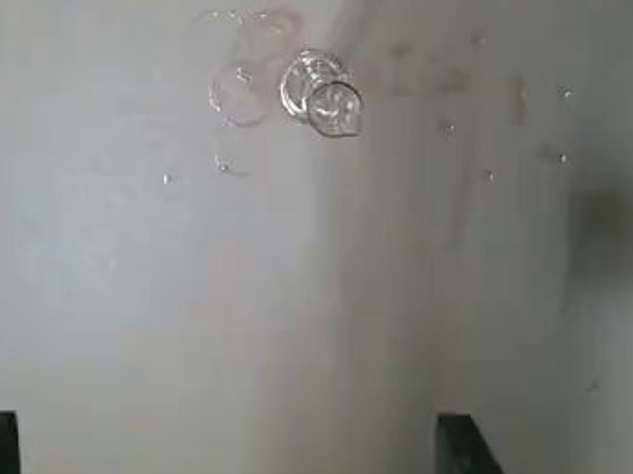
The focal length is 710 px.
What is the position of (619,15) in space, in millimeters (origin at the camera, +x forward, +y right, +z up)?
(606, 257, 189)

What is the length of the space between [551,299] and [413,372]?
14.5cm

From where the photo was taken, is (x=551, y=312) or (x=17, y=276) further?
(x=551, y=312)

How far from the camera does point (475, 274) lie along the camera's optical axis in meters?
0.66

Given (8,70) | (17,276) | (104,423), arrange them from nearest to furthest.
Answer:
(8,70)
(17,276)
(104,423)

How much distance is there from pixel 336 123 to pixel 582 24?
0.738ft

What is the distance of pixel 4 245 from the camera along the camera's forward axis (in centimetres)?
62.0

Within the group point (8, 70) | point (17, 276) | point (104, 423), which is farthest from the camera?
point (104, 423)

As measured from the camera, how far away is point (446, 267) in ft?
2.15

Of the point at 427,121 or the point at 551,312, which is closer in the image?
the point at 427,121

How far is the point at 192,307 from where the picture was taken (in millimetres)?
648

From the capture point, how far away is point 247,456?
27.30 inches

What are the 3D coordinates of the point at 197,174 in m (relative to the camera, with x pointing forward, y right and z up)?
(0.615, -0.104, 0.056)

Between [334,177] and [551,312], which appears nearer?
[334,177]

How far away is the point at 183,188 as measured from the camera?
0.62 metres

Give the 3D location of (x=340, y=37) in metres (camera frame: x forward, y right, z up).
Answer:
(0.593, 0.020, 0.169)

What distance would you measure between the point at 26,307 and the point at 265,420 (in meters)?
0.25

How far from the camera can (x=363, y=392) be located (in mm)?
684

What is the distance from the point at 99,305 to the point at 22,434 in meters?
0.15

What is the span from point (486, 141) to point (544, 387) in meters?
0.25

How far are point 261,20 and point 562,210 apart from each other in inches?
12.45

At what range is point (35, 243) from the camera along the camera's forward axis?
621mm

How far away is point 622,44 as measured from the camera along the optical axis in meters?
0.61
